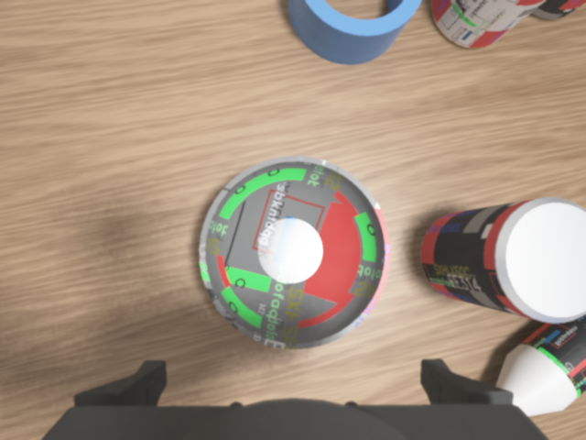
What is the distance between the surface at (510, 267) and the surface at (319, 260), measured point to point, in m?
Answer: 0.14
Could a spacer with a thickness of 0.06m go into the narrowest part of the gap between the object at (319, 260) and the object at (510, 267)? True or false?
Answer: False.
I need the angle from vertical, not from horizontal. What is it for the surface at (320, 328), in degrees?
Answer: 23
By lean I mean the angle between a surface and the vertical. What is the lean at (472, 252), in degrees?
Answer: 0
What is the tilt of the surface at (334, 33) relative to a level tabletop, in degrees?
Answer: 89
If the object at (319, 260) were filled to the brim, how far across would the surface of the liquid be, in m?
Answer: 0.12
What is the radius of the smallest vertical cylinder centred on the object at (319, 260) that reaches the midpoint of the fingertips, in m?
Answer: 0.05
